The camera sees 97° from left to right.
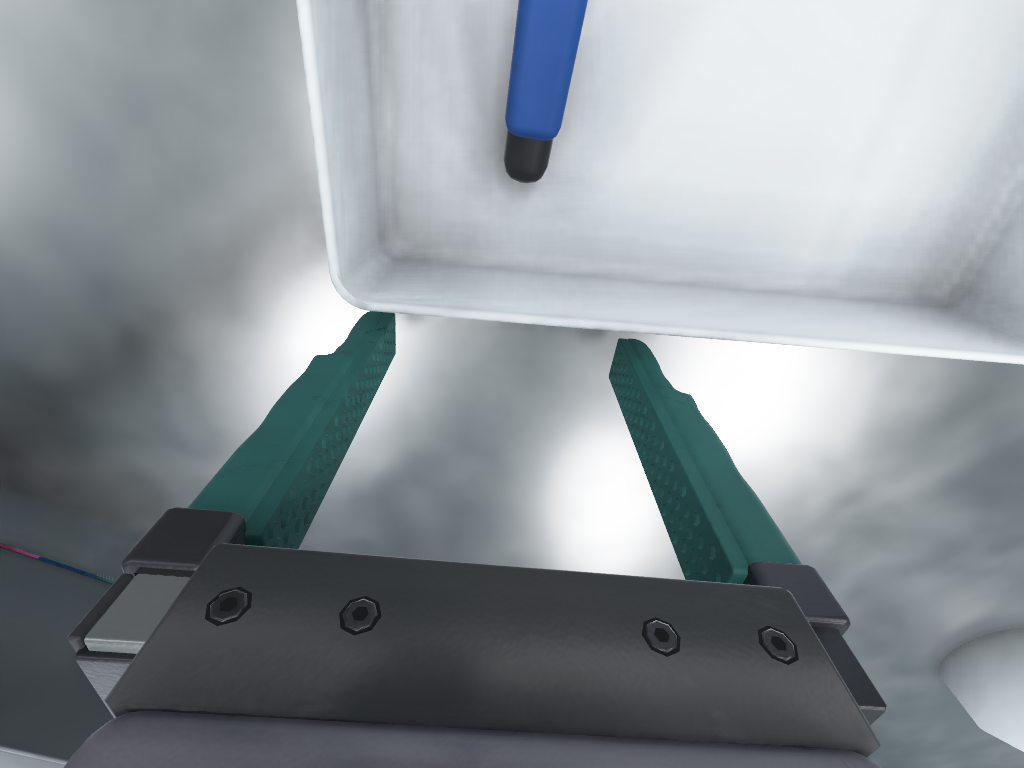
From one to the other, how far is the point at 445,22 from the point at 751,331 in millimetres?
126

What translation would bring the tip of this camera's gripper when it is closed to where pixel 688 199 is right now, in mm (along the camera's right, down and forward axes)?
(63, -49, -13)

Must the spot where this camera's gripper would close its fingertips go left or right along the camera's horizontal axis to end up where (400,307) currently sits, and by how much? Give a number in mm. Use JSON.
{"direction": "left", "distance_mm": 29}

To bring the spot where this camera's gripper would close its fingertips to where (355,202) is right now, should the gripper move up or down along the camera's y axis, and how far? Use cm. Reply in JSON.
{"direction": "up", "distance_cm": 3.8}

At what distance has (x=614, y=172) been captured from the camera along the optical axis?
15.0cm

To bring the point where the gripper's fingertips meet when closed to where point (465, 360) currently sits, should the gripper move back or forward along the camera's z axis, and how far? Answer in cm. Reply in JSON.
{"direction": "forward", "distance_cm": 2.2}

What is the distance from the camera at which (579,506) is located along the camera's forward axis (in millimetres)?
233

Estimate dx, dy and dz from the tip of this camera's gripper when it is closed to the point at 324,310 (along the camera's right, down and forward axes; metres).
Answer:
(-0.072, -0.015, 0.011)

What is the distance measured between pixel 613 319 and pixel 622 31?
84 mm

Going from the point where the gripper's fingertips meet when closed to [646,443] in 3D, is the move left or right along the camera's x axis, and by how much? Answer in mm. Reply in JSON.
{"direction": "right", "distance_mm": 40}

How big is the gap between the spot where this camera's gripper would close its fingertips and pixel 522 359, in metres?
0.023

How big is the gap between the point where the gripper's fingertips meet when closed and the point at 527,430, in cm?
5.5

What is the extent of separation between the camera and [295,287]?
0.571 feet

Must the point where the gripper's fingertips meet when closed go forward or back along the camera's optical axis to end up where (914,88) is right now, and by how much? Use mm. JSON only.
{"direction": "back", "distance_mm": 30}

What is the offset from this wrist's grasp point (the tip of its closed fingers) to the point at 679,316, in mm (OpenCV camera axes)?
(53, -6, -32)

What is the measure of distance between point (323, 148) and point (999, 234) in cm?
21.9

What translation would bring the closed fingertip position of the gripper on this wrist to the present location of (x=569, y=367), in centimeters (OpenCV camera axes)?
(2.7, 0.7, 2.4)

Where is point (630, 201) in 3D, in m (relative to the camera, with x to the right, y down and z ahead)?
(0.041, -0.063, 0.155)

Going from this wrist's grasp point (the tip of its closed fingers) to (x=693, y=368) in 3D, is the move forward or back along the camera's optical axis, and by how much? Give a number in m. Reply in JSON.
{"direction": "forward", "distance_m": 0.024}

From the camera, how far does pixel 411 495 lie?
0.229 meters
